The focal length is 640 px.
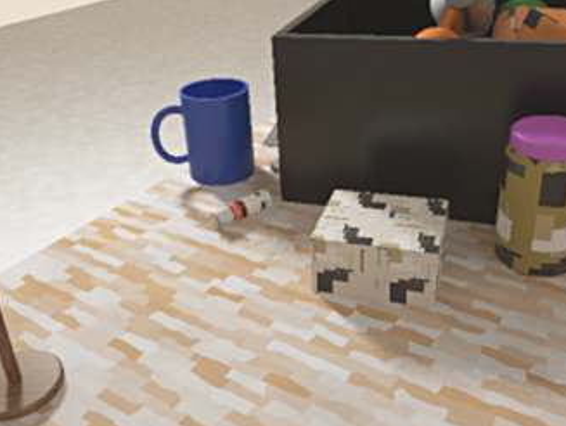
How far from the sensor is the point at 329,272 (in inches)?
20.03

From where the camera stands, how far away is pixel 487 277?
527mm

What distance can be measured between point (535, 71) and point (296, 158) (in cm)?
22.9

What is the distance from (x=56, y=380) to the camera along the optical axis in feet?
1.433

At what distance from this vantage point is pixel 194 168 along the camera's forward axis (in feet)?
2.307

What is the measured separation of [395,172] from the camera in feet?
1.980

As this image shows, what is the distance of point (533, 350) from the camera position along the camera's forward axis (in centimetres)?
45.0

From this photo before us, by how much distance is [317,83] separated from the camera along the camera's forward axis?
58.6 cm

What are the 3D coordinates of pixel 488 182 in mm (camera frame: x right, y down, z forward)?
(185, -28, 579)

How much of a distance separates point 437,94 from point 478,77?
37 millimetres

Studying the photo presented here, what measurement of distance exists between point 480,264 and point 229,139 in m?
0.286

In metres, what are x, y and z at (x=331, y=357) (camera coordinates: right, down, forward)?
(0.034, 0.101, 0.454)

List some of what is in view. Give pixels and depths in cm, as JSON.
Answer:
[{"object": "bottle", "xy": [464, 4], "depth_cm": 57.9}, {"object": "battery", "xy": [239, 208], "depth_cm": 62.2}, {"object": "box", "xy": [379, 248], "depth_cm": 48.4}, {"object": "jar", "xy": [546, 194], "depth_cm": 48.1}]

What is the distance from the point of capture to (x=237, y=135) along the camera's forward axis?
68.1 centimetres
